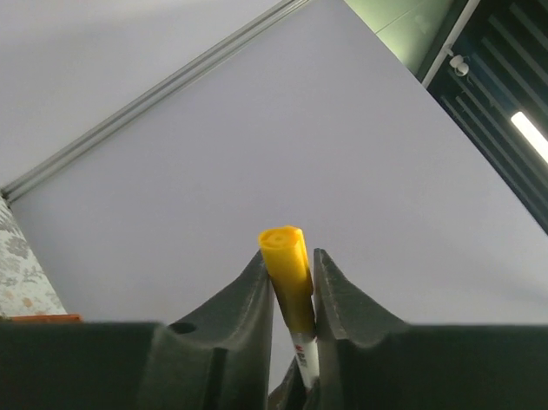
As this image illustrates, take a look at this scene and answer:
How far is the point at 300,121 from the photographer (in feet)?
2.94

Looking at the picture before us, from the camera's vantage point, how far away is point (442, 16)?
2.21m

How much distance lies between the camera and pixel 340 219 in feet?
2.76

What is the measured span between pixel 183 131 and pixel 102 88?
191mm

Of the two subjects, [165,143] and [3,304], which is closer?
[3,304]

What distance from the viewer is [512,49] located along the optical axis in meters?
2.08

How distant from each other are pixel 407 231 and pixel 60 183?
0.83 metres

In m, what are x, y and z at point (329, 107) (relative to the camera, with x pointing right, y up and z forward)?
(0.134, 0.236, 0.891)

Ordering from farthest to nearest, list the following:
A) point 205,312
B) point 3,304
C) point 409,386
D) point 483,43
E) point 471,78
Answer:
1. point 471,78
2. point 483,43
3. point 3,304
4. point 205,312
5. point 409,386

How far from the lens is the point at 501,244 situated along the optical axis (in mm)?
778

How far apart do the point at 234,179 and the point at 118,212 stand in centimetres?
28.5

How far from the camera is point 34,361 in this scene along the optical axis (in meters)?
0.03

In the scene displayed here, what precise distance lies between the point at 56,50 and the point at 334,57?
586mm

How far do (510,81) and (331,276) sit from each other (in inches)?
106.16

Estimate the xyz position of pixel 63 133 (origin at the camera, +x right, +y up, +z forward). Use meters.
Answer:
(-0.478, 0.164, 0.884)

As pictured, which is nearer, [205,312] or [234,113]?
[205,312]

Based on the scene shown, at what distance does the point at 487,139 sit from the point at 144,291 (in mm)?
2789

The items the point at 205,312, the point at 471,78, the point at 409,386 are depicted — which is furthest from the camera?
the point at 471,78

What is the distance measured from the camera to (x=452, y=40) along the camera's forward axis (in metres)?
2.30

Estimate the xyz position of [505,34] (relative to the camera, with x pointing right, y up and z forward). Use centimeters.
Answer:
(129.6, 96.2, 199.3)

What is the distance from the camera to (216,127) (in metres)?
0.92

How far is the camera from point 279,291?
0.12 meters
